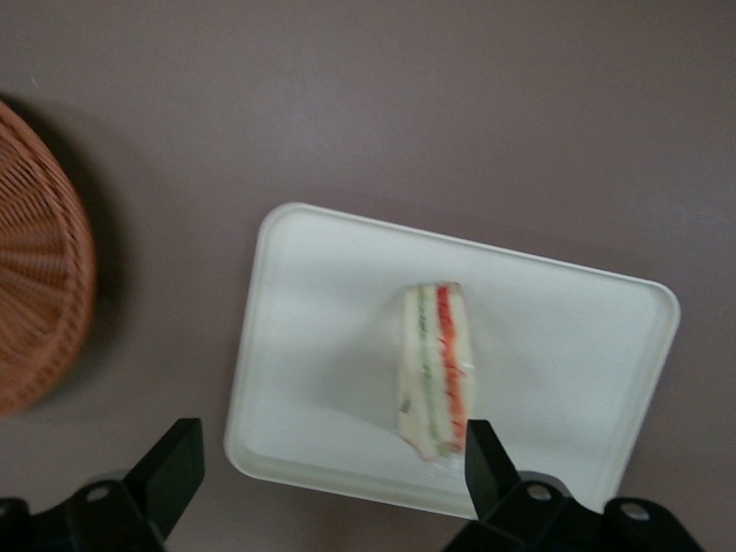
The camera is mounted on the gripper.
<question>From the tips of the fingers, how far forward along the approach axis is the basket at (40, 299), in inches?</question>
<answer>The basket at (40, 299) is 9.2 in ahead.</answer>
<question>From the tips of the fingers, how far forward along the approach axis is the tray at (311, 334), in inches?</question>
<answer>The tray at (311, 334) is 9.6 in ahead.</answer>
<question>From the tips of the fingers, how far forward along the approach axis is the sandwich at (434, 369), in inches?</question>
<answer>The sandwich at (434, 369) is 7.1 in ahead.</answer>
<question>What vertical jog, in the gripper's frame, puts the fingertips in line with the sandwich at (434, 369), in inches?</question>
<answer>Move 1.9 in down.</answer>
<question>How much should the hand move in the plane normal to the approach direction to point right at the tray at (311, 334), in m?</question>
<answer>It's 0.042 m to the left and 0.036 m down.</answer>
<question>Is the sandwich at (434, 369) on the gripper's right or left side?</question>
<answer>Should be right.</answer>
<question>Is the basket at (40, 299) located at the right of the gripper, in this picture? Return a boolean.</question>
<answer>false</answer>
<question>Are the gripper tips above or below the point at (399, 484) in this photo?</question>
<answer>The gripper tips appear above the point at (399, 484) in the photo.</answer>
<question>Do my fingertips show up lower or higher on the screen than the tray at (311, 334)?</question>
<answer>In the image, the fingertips appear lower than the tray at (311, 334).</answer>
